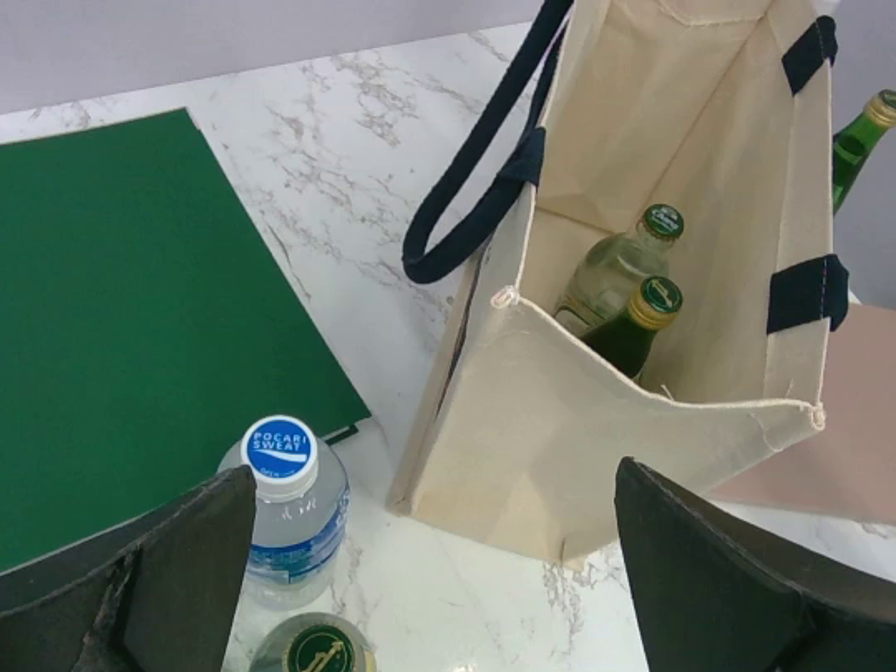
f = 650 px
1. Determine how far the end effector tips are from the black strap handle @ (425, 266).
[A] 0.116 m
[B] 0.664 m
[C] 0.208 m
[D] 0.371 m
[C]
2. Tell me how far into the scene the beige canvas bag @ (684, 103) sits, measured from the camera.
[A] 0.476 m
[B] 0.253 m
[A]
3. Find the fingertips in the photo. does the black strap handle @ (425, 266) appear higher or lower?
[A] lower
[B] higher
[B]
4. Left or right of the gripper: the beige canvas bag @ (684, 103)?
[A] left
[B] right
[B]
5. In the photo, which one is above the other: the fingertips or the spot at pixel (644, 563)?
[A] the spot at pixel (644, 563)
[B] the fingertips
[B]
